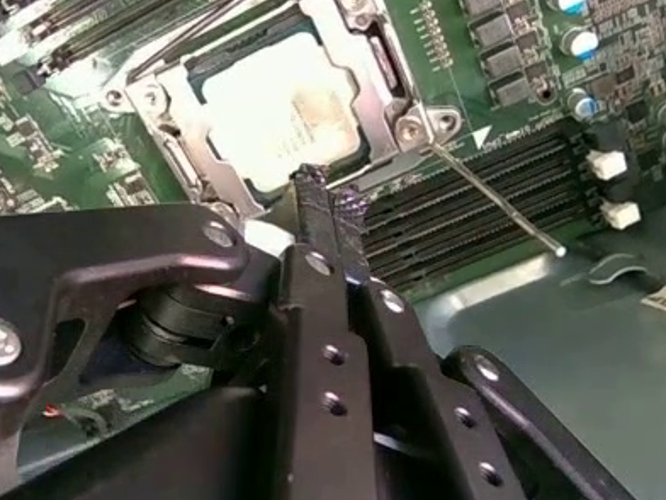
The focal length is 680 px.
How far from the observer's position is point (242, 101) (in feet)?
0.69

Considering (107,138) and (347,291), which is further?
(107,138)

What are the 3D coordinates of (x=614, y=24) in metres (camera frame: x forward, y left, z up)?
(0.217, -0.086, 0.069)

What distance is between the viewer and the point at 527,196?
0.24 meters

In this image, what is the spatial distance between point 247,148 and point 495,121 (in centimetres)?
8.2

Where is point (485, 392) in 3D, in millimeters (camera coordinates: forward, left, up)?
(113, -25, -23)

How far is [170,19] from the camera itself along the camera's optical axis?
0.20 meters

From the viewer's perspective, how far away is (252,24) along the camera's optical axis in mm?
200

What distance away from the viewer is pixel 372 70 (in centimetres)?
21.1

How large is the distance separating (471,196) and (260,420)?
171 millimetres

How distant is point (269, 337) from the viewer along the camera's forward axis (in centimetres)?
10.0

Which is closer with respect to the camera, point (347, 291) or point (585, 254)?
point (347, 291)

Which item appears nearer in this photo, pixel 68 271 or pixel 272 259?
pixel 68 271

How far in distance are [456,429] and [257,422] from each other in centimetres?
2.7

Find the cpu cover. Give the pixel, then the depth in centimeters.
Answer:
(379,48), 21.0 centimeters

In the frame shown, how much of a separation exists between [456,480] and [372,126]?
0.15 meters

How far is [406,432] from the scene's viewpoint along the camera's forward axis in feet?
0.31

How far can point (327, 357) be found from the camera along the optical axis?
93 millimetres
